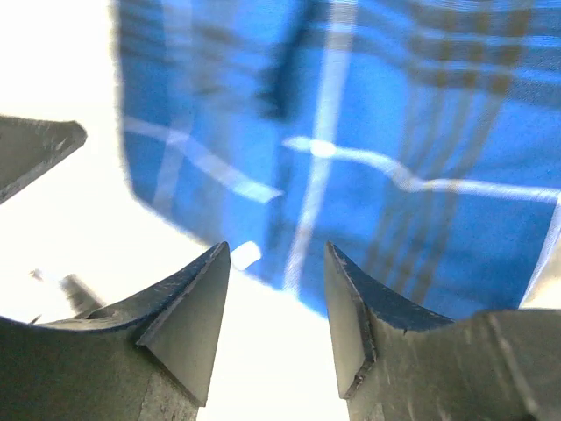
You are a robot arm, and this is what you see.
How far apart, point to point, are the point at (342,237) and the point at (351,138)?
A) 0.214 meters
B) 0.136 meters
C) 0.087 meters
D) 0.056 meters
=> D) 0.056 meters
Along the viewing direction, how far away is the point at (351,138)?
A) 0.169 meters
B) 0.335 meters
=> A) 0.169 meters
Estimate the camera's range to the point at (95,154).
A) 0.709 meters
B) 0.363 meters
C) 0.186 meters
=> B) 0.363 meters
